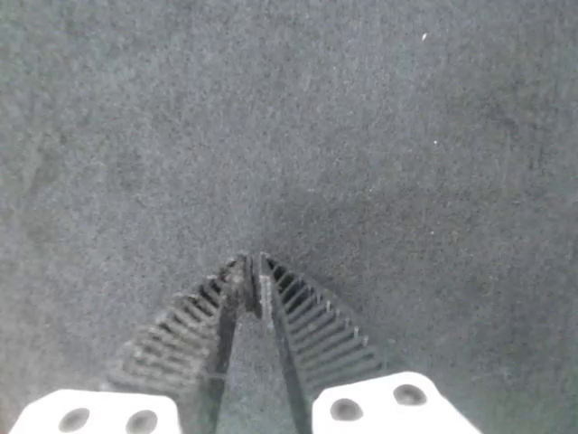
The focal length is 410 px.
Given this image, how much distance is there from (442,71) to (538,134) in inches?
1.42

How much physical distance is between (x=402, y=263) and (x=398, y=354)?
31 millimetres

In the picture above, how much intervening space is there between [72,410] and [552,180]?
5.55 inches

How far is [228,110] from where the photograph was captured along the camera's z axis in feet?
0.404

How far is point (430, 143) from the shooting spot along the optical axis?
0.415 ft

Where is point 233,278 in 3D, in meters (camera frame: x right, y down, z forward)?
(-0.014, 0.019, 0.111)

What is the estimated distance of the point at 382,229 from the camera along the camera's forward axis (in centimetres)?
12.9

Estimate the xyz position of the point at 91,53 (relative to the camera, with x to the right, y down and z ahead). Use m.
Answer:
(-0.056, -0.046, 0.121)

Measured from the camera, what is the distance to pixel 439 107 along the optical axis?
0.411ft

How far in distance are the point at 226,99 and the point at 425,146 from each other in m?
0.062

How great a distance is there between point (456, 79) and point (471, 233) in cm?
4.8

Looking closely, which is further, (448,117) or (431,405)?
(448,117)

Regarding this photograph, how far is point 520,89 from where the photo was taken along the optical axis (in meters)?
0.126

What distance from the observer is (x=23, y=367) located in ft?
0.431

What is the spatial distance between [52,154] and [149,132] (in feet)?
0.098

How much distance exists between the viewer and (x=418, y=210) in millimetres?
129

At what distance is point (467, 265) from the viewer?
0.132 metres

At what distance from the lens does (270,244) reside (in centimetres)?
12.9

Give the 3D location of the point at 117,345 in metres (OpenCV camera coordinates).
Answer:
(-0.053, 0.043, 0.131)

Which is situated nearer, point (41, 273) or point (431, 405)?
point (431, 405)

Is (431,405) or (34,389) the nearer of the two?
(431,405)
